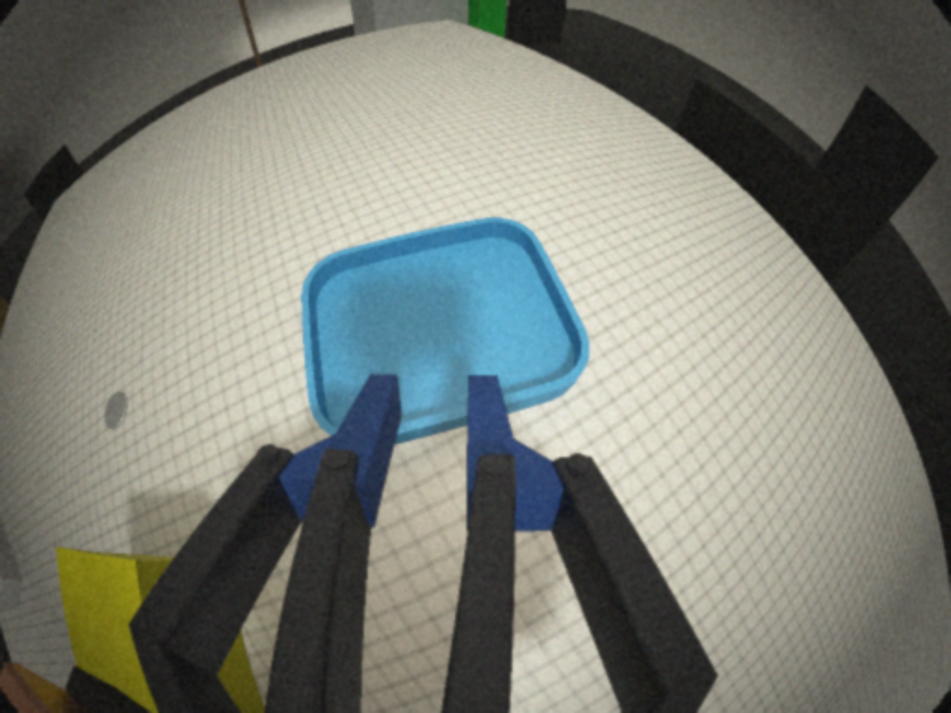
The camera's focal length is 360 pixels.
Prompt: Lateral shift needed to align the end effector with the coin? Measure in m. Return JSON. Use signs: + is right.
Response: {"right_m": -0.179}

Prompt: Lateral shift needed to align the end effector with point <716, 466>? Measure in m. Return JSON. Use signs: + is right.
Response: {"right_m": 0.112}

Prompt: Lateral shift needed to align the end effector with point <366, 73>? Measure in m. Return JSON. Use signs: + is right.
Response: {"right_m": -0.101}

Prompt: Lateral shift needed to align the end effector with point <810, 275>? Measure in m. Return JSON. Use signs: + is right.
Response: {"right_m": 0.257}

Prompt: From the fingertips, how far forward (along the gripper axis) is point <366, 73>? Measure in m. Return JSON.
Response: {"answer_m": 0.314}

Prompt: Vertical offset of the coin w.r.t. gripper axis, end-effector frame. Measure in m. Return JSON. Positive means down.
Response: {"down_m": 0.029}

